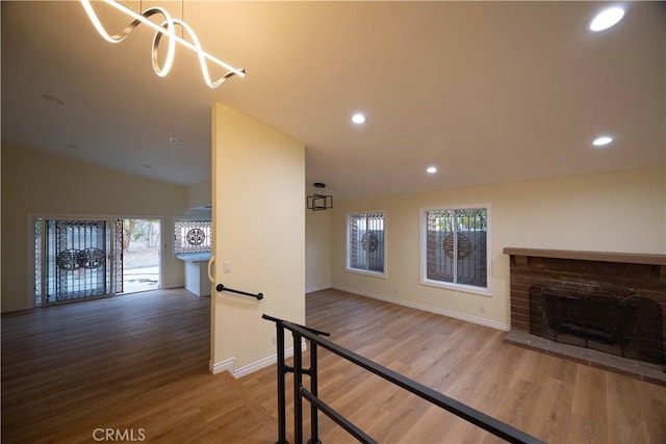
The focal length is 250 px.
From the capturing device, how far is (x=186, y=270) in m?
6.61

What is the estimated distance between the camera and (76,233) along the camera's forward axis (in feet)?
18.0

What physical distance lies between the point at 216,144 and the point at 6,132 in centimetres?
439

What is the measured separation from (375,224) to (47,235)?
273 inches

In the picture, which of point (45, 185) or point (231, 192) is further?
point (45, 185)

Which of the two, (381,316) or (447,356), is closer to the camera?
(447,356)

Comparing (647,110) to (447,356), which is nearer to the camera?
(647,110)

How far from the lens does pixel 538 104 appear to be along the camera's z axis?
2115mm

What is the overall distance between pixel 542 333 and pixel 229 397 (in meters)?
4.19

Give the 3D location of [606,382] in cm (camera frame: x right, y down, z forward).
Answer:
(291, 171, 268)

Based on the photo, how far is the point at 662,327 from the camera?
115 inches

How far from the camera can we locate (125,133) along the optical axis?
3.53 meters

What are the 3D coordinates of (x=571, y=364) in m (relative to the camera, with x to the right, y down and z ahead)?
(2.87, 1.72, 3.02)

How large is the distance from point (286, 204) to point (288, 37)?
1744 mm

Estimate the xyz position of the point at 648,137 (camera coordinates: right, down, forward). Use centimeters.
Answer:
(307, -82, 244)

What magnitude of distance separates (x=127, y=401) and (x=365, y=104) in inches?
130

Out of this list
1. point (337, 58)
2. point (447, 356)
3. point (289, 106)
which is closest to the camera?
point (337, 58)

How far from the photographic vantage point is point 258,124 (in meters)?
2.78

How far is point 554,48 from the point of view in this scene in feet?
5.19

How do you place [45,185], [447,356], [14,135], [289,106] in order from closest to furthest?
[289,106] → [447,356] → [14,135] → [45,185]

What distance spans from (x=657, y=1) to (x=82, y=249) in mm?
8588

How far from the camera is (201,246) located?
7406 mm

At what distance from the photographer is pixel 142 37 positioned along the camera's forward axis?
1770 millimetres
